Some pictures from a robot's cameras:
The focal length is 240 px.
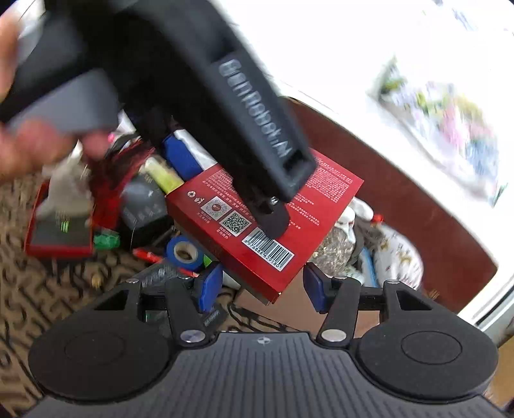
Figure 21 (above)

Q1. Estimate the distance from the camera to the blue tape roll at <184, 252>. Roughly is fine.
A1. 317 mm

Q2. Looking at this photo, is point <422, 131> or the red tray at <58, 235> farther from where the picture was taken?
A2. point <422, 131>

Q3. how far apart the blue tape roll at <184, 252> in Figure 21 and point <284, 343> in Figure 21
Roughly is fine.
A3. 287 mm

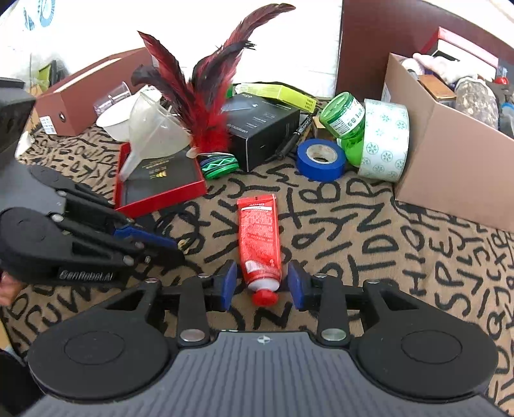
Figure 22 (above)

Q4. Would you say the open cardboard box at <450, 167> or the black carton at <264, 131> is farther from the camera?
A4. the black carton

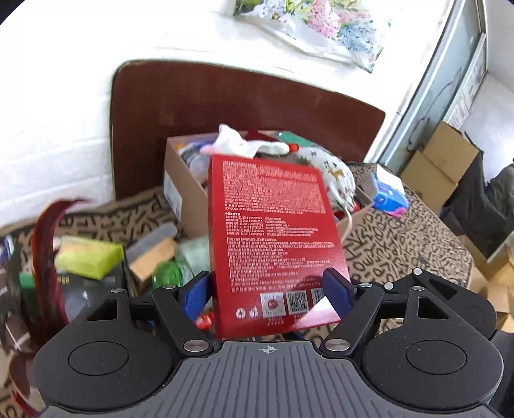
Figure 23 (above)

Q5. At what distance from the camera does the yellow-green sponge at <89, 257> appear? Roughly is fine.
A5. 233 mm

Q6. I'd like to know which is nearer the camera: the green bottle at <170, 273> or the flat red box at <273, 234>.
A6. the flat red box

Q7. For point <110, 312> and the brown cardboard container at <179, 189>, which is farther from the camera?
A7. the brown cardboard container at <179, 189>

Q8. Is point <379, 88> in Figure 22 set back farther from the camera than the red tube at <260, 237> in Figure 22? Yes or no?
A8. yes

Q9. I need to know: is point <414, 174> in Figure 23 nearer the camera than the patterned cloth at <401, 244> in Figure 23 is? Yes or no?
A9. no

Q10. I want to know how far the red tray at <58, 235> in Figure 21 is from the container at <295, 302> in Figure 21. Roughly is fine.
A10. 320 mm

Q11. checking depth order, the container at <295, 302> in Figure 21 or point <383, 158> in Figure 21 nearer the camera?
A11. the container at <295, 302> in Figure 21

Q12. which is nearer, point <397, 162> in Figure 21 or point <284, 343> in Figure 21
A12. point <284, 343> in Figure 21

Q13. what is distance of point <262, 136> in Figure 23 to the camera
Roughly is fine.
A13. 443 mm

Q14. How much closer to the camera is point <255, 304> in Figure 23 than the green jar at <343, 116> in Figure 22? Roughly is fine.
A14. 79 mm

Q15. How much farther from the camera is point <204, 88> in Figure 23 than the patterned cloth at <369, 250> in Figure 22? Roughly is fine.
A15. 166 mm

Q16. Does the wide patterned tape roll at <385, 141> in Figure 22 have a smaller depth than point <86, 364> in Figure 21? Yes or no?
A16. no

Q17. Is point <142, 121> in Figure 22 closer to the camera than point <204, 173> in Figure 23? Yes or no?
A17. yes

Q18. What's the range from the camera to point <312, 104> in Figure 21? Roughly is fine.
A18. 445 mm

